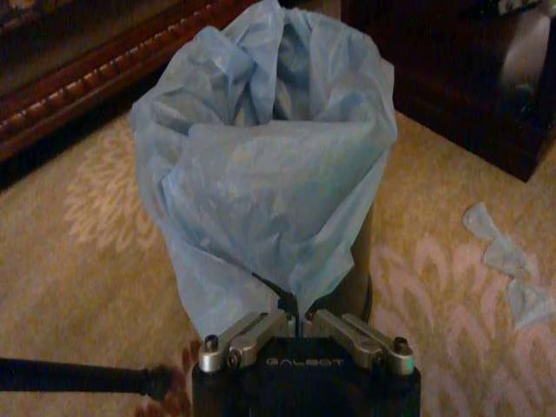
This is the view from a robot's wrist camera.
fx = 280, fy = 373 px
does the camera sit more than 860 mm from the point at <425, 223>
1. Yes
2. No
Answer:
2.
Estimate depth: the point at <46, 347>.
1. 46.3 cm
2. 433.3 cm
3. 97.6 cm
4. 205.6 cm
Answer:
1.
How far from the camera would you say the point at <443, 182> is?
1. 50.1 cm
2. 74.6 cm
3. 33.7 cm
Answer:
1.
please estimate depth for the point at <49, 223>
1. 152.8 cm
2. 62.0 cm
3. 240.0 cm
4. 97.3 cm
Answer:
2.
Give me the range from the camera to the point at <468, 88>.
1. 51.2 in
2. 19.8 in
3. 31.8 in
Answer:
2.
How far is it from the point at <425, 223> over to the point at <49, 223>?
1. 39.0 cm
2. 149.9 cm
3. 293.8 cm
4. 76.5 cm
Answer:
4.
